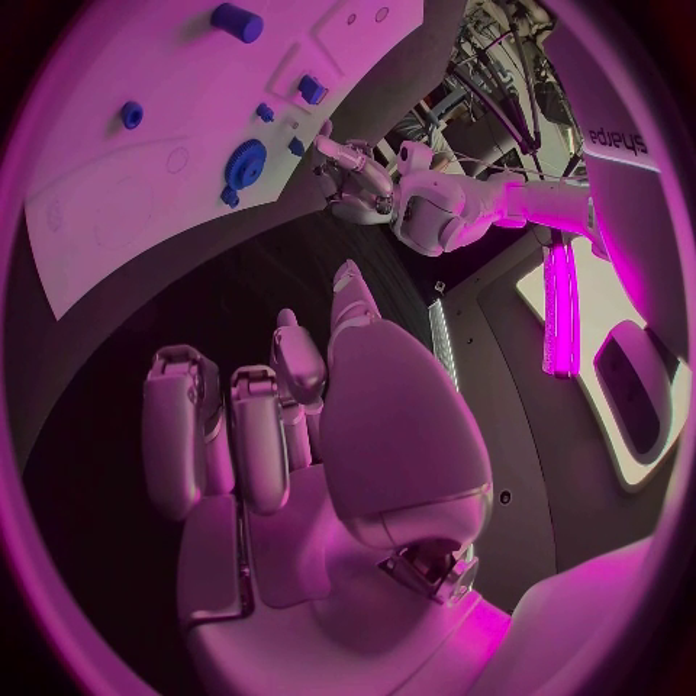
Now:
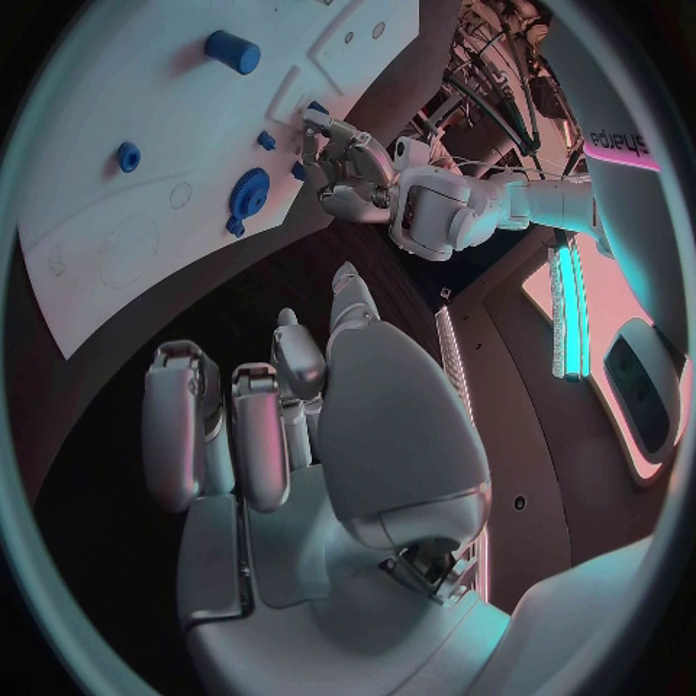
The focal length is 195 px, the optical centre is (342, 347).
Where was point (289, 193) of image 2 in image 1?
[285, 168]
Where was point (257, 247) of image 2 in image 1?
[251, 221]
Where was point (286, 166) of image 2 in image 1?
[283, 140]
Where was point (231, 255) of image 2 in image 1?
[225, 227]
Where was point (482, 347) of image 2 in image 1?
[473, 342]
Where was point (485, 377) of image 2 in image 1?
[475, 372]
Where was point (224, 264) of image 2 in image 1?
[217, 236]
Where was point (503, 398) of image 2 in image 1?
[492, 393]
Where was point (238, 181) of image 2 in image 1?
[235, 151]
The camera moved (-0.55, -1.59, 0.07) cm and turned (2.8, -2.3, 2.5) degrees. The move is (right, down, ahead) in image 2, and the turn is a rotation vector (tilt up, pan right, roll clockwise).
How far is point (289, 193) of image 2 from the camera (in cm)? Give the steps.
Match in image 1: (285, 168)
Lens distortion: too large to triangulate
Depth ~ 30.7 cm
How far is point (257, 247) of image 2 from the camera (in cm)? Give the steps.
Match in image 1: (251, 221)
Lens distortion: too large to triangulate
Depth ~ 36.7 cm
